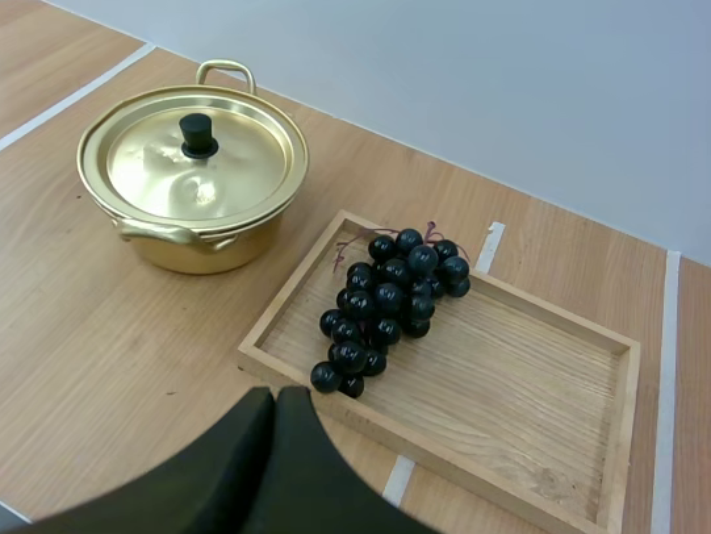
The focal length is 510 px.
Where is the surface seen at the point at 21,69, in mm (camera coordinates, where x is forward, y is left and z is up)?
(534, 361, 214)

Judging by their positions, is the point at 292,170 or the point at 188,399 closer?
the point at 188,399

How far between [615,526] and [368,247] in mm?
240

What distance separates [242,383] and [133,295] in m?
0.113

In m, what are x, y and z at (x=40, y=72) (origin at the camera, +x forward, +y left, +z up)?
(0.535, 0.342, 0.210)

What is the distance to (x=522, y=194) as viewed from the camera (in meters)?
0.524

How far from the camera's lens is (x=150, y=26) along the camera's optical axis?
58.1 centimetres

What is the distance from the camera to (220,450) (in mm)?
80

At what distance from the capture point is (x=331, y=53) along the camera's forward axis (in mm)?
508

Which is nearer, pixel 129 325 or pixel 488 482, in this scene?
pixel 488 482

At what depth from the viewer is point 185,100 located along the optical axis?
1.394 feet

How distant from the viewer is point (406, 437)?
1.052 ft

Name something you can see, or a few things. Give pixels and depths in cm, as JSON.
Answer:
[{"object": "tray", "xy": [530, 397], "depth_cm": 36.8}, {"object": "lid", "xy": [191, 167], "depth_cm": 36.8}]

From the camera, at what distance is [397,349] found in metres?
0.376

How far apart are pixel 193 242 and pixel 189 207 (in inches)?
1.26

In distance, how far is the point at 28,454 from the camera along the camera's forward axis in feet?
0.985

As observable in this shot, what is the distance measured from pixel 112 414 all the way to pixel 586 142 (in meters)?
0.444

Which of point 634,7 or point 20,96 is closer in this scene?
point 634,7
